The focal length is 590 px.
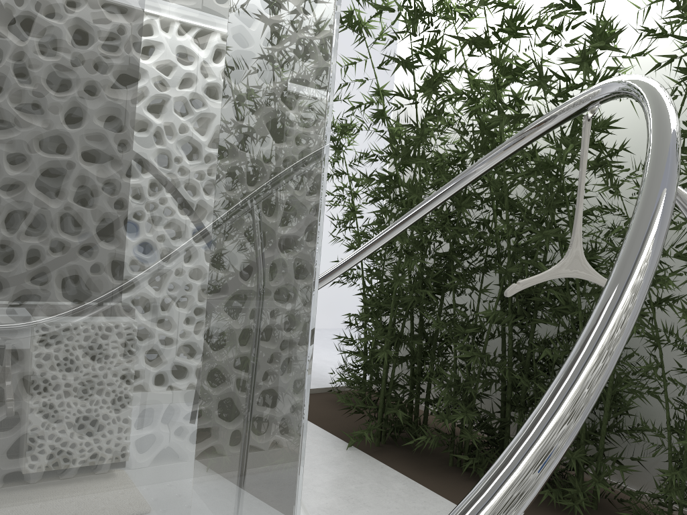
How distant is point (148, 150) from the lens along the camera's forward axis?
54.6 inches

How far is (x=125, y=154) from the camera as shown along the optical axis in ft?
4.46

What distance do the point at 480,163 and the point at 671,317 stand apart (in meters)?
2.22

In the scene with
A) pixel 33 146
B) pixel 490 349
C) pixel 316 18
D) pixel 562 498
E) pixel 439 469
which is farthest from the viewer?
pixel 490 349

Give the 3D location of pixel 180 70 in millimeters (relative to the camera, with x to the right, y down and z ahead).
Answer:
(-389, -446, 1416)

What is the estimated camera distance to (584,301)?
3.87 m

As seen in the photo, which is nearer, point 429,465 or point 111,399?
point 111,399

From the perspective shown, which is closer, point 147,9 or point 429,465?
point 147,9

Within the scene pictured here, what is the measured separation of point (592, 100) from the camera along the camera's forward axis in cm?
171

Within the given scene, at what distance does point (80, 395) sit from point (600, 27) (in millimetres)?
3360

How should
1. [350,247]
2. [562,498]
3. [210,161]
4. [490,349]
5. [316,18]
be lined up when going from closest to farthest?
[210,161]
[316,18]
[562,498]
[490,349]
[350,247]

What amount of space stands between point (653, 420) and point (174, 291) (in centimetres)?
347

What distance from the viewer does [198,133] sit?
145cm

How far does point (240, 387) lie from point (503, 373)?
8.77 feet

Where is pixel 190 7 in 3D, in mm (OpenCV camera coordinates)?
(-364, -598, 1421)

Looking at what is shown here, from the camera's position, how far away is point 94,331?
1.35 m

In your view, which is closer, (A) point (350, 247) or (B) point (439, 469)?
(B) point (439, 469)

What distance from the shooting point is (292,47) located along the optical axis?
1.58 m

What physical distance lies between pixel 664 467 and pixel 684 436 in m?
0.78

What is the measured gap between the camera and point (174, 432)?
1.47 meters

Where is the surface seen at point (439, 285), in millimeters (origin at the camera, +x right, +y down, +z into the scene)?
(740, 219, 4572)

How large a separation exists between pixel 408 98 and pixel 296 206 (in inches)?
103

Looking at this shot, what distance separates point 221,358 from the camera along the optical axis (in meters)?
1.52
